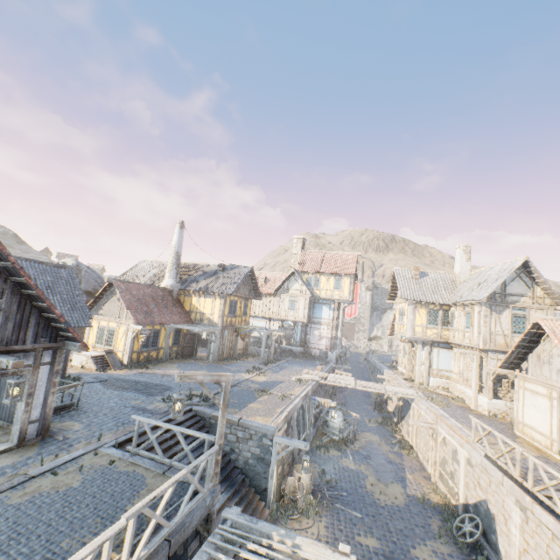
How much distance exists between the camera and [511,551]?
9438 mm

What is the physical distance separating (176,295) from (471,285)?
948 inches

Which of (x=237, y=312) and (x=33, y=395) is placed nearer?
(x=33, y=395)

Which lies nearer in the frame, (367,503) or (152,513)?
(152,513)

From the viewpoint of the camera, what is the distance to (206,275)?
2675 centimetres

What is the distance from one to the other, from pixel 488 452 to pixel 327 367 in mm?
16195

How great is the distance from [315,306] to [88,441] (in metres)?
26.4

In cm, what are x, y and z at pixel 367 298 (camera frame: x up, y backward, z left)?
(-440, -6550, -2057)

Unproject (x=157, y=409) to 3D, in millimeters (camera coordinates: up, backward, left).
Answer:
(-5736, -12359, 5427)

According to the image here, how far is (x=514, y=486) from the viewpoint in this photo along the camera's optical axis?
9414 mm

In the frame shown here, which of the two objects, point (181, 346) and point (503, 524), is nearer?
point (503, 524)

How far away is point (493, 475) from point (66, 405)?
54.4ft

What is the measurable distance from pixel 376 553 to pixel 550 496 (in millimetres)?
6042

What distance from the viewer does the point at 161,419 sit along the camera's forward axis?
11375 millimetres

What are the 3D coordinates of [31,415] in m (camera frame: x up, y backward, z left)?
(-4.17, -8.64, 7.68)

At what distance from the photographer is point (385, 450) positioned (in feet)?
60.0

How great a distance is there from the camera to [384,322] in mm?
65188

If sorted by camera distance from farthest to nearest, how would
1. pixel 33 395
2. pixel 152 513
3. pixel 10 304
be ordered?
pixel 33 395, pixel 10 304, pixel 152 513

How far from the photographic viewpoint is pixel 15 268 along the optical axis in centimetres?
730

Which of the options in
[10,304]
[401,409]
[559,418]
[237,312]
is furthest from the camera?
[237,312]

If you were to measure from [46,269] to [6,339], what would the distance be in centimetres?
873

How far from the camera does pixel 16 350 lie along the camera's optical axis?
812cm

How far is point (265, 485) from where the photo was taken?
11.6 metres
